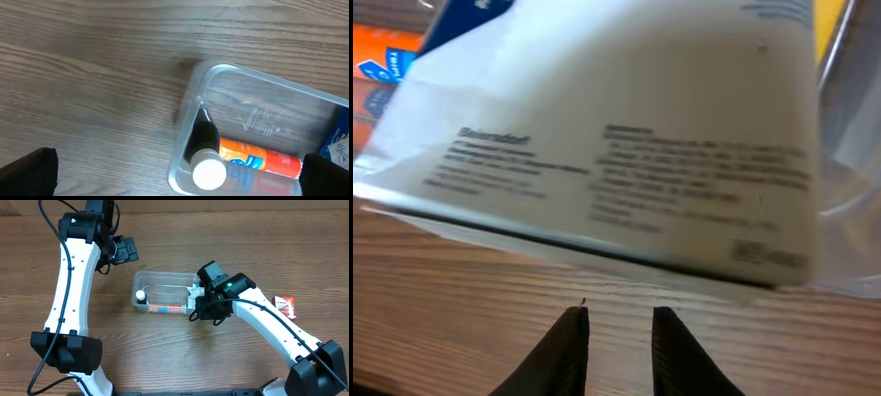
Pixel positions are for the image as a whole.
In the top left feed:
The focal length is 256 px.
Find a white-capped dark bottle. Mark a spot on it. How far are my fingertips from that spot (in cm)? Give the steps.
Where the fingertips would meet: at (176, 163), depth ≈ 9.5 cm
White-capped dark bottle: at (206, 165), depth ≈ 21.9 cm
Forward = object depth − fingertip depth = 21.9 − 9.5 = 12.4 cm
Right of the fingertips ≈ 2.5 cm
Down from the fingertips ≈ 4.6 cm
Total distance = √(forward² + right² + down²) = √(12.4² + 2.5² + 4.6²) = 13.5 cm
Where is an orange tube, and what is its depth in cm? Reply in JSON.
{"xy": [260, 158], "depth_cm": 31.7}
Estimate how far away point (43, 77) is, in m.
0.30
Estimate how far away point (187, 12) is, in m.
0.31
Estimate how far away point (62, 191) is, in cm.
33.6
